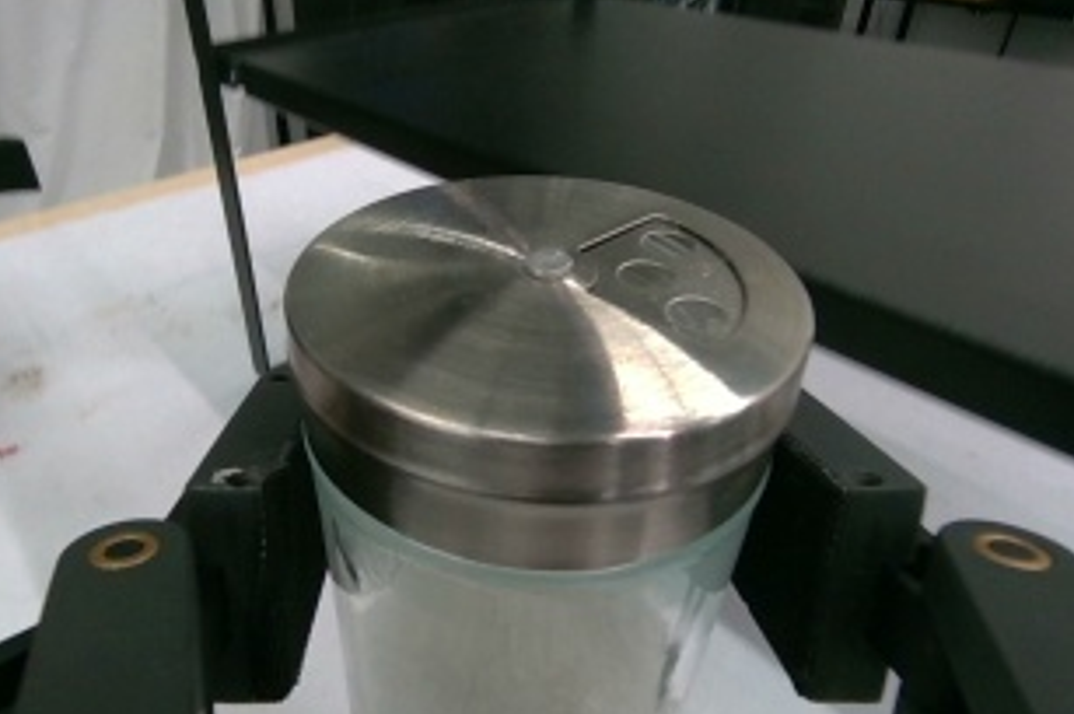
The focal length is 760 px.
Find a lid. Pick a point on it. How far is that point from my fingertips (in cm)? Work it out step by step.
Where the fingertips would meet: pixel (507, 413), depth: about 11.2 cm
Lid: pixel (554, 327), depth: about 6.6 cm
Ahead = object depth - fingertip depth = 6.6 - 11.2 = -4.6 cm
Right of the fingertips: about 0.0 cm
Down from the fingertips: about -1.0 cm
Straight-line distance = sqrt(ahead^2 + right^2 + down^2) = sqrt((-4.6)^2 + 0.0^2 + (-1.0)^2) = 4.7 cm
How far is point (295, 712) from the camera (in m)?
0.225
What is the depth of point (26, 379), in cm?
36.5
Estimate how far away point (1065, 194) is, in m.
0.161
